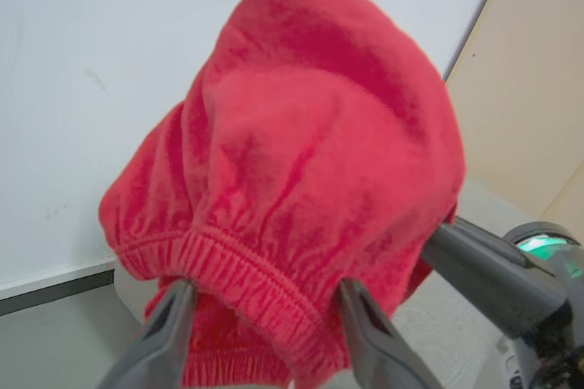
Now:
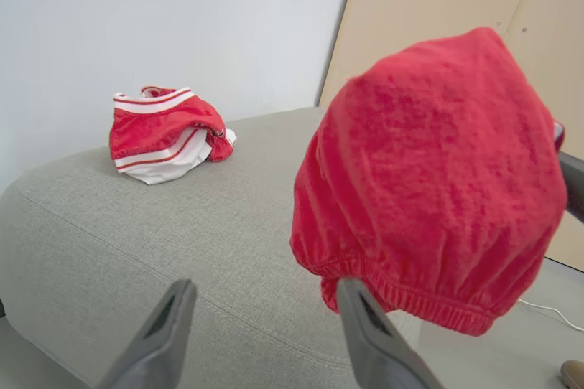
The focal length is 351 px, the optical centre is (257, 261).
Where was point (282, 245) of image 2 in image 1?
hidden
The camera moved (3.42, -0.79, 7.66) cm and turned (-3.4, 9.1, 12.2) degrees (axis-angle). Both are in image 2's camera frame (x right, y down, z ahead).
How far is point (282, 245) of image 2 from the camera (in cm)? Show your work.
Same point in image 1: hidden, so can't triangulate
Depth by eye ≈ 39.7 cm
